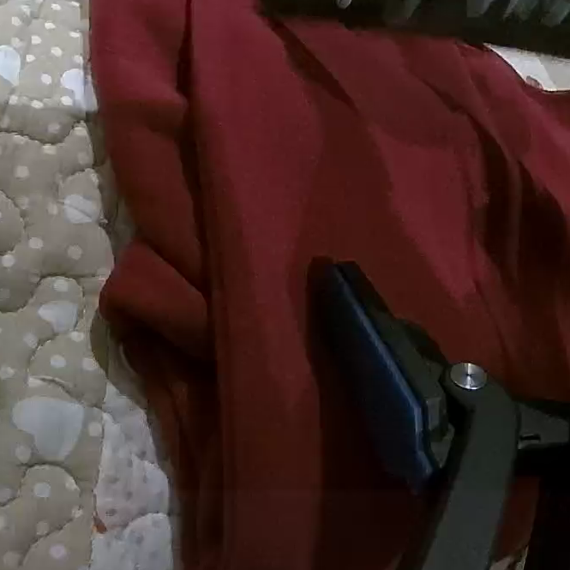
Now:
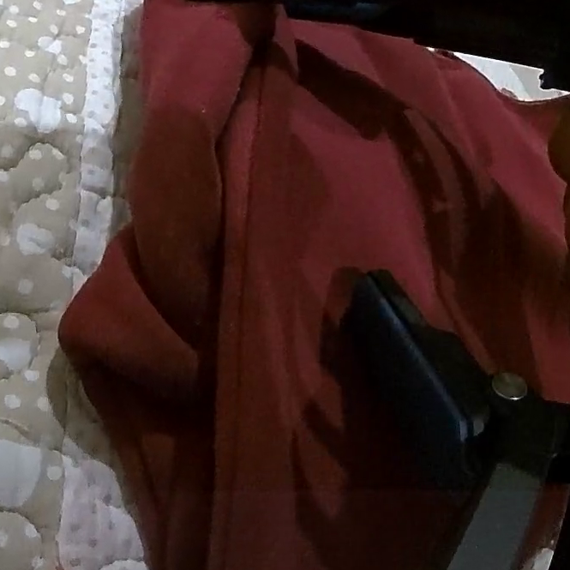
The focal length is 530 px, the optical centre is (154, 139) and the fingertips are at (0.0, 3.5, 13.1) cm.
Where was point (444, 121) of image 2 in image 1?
[475, 111]
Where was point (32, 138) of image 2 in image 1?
[77, 116]
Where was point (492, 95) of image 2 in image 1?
[516, 85]
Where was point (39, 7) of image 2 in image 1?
out of view
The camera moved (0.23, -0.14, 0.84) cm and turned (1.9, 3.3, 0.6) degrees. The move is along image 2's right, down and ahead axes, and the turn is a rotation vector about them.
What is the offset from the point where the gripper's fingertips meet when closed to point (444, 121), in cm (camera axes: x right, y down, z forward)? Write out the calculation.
In image 1: (475, 111)
Lens distortion: too large to triangulate
Depth by eye: about 17.8 cm
Right of the camera: about 10.9 cm
Down from the camera: about -0.7 cm
From the fingertips = (right, down, depth) - fingertips = (10.9, -0.7, 17.8) - (0.0, 3.5, 13.1) = (10.9, -4.2, 4.7) cm
Between the fingers? no
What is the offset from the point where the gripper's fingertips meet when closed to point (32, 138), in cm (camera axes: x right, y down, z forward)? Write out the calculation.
In image 1: (77, 116)
Lens distortion: too large to triangulate
Depth by eye: about 13.8 cm
Right of the camera = (x - centre x) * depth / focal length = (32 - 154) * 13.8 / 530 = -3.2 cm
Down from the camera = (y - centre y) * depth / focal length = (138 - 139) * 13.8 / 530 = 0.0 cm
From the fingertips = (right, down, depth) - fingertips = (-3.2, 0.0, 13.8) - (0.0, 3.5, 13.1) = (-3.2, -3.5, 0.7) cm
Between the fingers? no
